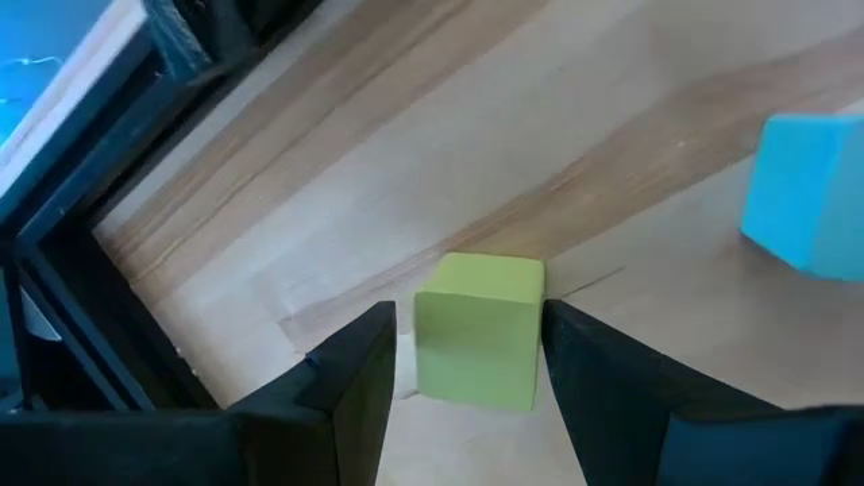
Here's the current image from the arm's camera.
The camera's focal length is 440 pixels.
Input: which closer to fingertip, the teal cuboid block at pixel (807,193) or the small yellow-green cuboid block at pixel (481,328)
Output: the small yellow-green cuboid block
